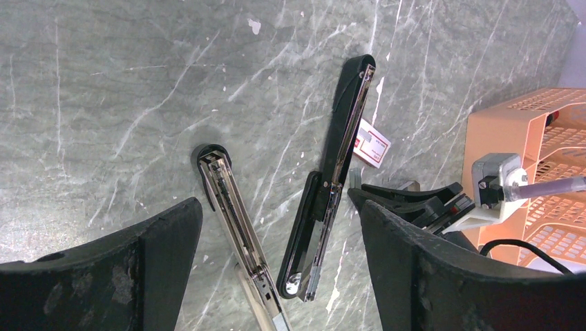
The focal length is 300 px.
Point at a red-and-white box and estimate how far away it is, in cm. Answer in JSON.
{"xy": [371, 145], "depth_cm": 36.8}
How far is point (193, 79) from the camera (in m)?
0.24
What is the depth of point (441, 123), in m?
0.46
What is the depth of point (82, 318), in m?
0.07
